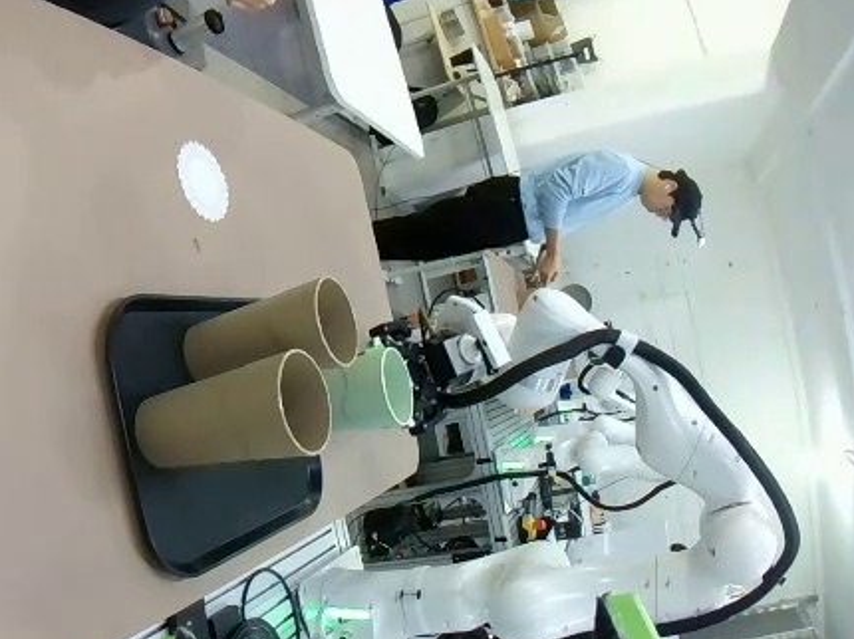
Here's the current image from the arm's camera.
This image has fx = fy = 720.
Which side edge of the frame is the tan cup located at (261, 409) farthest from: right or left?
Right.
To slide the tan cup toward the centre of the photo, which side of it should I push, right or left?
Left.
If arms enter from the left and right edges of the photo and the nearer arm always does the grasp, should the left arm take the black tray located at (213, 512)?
Yes.
